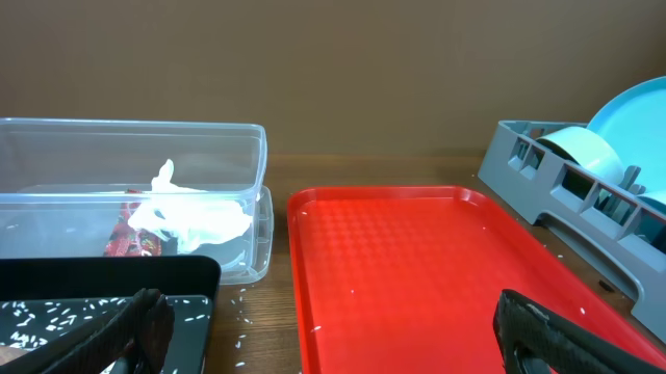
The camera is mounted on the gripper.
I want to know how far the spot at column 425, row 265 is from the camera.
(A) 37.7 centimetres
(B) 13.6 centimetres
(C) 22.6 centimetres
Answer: (A) 37.7 centimetres
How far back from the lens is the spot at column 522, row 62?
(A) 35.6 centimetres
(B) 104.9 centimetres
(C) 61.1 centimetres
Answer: (C) 61.1 centimetres
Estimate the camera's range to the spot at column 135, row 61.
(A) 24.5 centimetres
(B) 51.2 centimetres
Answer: (B) 51.2 centimetres
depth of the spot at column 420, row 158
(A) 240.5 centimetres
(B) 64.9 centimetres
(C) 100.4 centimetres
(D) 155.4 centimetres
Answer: (B) 64.9 centimetres
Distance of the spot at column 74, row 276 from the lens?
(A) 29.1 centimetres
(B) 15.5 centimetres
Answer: (A) 29.1 centimetres
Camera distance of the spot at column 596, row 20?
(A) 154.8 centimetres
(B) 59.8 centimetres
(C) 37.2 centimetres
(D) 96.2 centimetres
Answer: (B) 59.8 centimetres
